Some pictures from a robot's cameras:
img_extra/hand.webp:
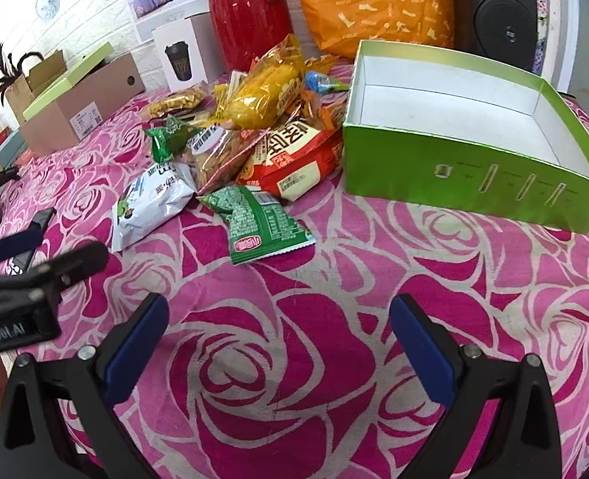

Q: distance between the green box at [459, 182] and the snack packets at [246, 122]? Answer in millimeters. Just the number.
176

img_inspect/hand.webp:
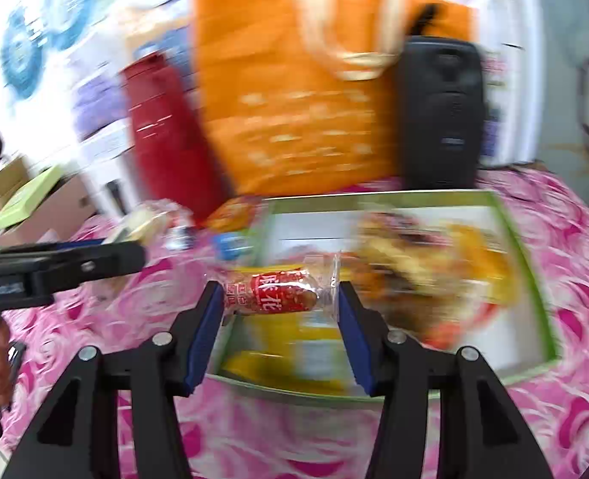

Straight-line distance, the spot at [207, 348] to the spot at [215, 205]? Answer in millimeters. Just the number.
363

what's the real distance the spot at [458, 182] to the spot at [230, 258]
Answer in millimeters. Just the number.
310

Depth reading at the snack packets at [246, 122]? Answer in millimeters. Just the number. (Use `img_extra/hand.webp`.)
203

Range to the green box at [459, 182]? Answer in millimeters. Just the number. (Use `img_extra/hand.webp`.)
161

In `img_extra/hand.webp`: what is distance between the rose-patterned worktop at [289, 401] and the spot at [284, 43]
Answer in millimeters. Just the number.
274

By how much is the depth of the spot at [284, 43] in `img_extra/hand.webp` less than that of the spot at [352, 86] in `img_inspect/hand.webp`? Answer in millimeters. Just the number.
116

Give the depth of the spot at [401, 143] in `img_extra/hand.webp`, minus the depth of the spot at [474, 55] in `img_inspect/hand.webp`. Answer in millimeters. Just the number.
-32

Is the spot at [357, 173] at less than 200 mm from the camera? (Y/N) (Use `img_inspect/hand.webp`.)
N

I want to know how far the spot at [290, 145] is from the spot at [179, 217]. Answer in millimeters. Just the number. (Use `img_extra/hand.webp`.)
115

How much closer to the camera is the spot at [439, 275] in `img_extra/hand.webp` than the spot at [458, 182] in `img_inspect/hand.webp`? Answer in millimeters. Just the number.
127

